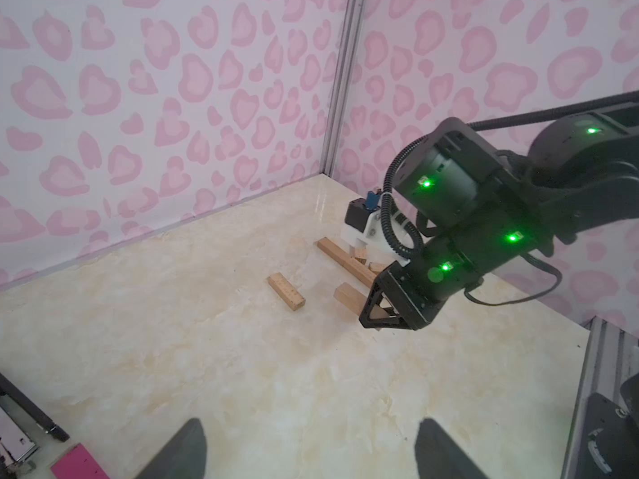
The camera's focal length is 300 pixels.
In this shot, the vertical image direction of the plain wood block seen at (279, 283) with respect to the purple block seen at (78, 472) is up.
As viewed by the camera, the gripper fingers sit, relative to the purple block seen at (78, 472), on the right.
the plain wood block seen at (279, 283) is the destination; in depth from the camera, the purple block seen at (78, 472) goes farther
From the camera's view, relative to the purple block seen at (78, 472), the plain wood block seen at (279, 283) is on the right.
